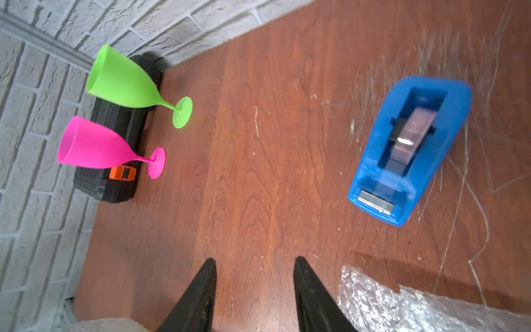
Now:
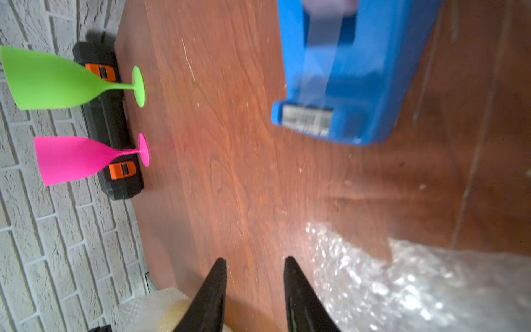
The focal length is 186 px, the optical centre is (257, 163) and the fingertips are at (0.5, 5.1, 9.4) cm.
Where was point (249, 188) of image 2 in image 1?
[285, 230]
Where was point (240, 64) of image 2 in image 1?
[307, 145]
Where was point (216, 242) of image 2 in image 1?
[226, 272]
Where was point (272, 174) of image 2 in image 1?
[313, 225]
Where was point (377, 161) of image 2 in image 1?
[395, 237]
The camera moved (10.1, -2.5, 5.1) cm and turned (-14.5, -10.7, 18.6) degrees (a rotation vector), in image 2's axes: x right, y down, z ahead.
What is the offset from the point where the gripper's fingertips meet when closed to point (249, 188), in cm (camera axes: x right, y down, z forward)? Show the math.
In image 1: (285, 230)
Lens distortion: small
Without the rotation = (285, 230) rotated by (14.5, 10.7, -18.6) degrees = (332, 165)
Parallax in x = 332 - 249 = 83 px
Pixels from centre = 332 - 257 = 75 px
Depth = (focal length * move right - pixels from centre * move ahead) / parallax = (186 * 10.1 - 75 * 5.1) / 83 = (1878.6 - 382.5) / 83 = 1496.1 / 83 = 18.0 cm
Right of the camera: about -0.9 cm
Down from the camera: about 2.2 cm
Offset = (right, down, depth) - fingertips = (-0.9, 2.2, 18.0) - (0.5, 5.1, 9.4) = (-1.4, -2.9, 8.6) cm
Would closing now pinch that exact spot? no
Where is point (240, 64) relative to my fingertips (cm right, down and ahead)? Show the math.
In image 1: (307, 145)
Lens distortion: small
Without the rotation = (307, 145) rotated by (14.5, 10.7, -18.6) degrees = (333, 69)
Parallax in x = 333 - 240 = 93 px
Pixels from centre = 333 - 257 = 76 px
Depth = (focal length * move right - pixels from centre * move ahead) / parallax = (186 * 10.1 - 76 * 5.1) / 93 = (1878.6 - 387.6) / 93 = 1491 / 93 = 16.0 cm
Right of the camera: about -1.5 cm
Down from the camera: about -8.0 cm
Offset = (right, down, depth) - fingertips = (-1.5, -8.0, 16.0) - (0.5, 5.1, 9.4) = (-2.0, -13.1, 6.6) cm
Would closing now pinch that exact spot? no
